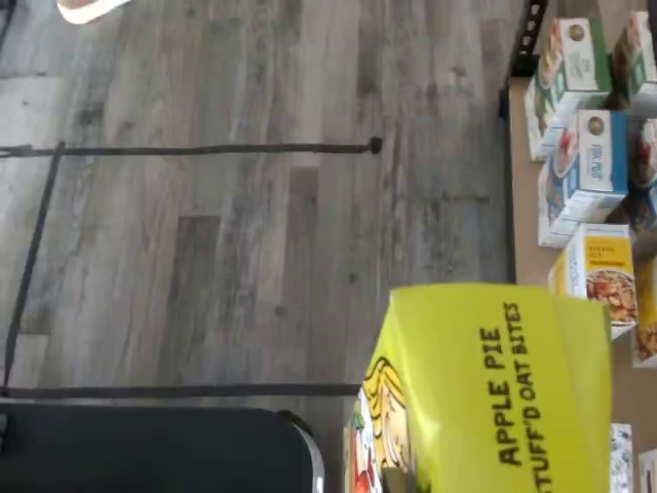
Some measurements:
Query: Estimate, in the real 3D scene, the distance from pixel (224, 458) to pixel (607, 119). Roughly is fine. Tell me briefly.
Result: A string stretched from pixel (224, 458) to pixel (607, 119) would measure 66cm.
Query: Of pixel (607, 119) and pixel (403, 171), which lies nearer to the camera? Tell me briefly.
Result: Weighing pixel (607, 119) against pixel (403, 171) for camera distance, the nearer is pixel (607, 119).
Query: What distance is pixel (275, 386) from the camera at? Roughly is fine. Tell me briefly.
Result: Relative to the camera, pixel (275, 386) sits at a depth of 104cm.
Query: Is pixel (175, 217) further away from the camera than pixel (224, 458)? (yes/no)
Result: Yes
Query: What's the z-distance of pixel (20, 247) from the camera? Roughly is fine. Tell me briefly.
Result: Relative to the camera, pixel (20, 247) sits at a depth of 119cm.
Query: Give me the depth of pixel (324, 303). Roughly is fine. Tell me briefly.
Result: From the viewpoint of this photo, pixel (324, 303) is 108cm away.
